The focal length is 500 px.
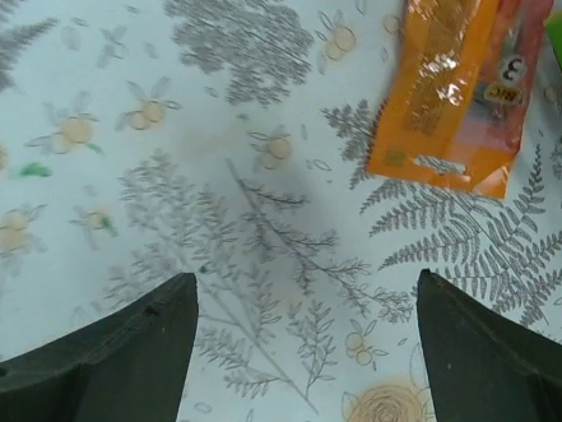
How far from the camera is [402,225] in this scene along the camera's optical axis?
24.9 centimetres

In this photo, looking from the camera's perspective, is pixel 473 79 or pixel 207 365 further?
pixel 207 365

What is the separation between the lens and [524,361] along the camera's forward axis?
0.261 ft

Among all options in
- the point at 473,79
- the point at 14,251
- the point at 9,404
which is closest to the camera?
the point at 9,404

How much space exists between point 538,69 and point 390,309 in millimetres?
141

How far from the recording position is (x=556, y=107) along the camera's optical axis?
0.801ft

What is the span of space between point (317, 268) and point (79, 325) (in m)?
0.12

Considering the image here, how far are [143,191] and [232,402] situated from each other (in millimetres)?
115

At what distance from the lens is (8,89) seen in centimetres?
23.5

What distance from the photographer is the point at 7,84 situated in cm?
23.4

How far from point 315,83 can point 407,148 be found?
0.05 m

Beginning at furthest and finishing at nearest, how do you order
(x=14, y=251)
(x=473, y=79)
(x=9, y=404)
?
(x=14, y=251), (x=473, y=79), (x=9, y=404)

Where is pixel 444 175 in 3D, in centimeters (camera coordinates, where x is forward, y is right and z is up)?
(24.2, 8.0, 1.8)

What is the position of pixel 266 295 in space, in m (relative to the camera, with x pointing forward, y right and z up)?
(0.250, -0.007, -0.042)

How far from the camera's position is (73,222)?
24.3 centimetres

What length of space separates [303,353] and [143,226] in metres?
0.10

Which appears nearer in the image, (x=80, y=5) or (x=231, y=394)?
(x=80, y=5)

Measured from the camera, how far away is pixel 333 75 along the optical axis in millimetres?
239

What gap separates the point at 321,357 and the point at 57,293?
134mm

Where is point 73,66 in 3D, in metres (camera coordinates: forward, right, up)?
(0.234, -0.094, 0.066)

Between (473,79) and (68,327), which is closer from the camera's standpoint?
(473,79)

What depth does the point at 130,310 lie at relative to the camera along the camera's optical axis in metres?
0.11

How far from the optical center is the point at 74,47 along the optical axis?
233mm
